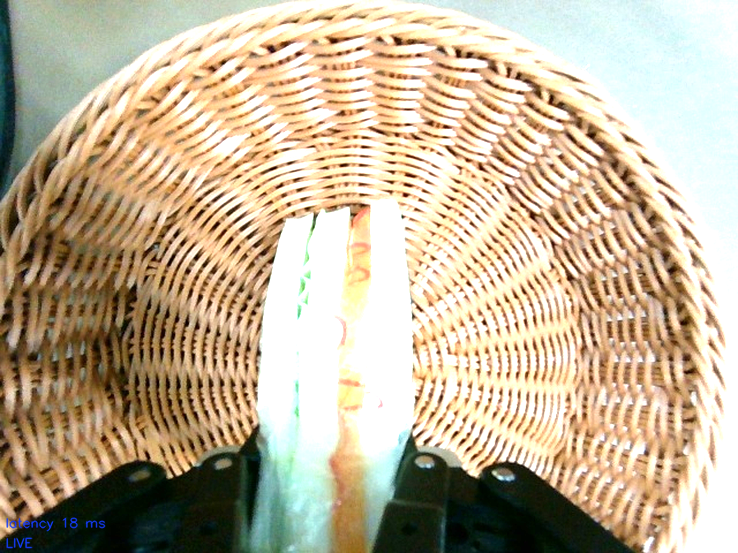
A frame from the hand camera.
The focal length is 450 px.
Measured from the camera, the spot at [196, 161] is 19 cm away.
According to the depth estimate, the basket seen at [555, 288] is 21 cm from the camera.
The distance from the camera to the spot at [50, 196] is 16 cm.
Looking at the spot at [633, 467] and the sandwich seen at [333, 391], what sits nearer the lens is the sandwich seen at [333, 391].
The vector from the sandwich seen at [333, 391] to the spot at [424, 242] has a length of 9 cm.
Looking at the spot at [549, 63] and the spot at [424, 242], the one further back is the spot at [424, 242].
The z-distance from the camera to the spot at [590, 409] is 21 cm.
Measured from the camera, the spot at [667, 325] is 19 cm away.
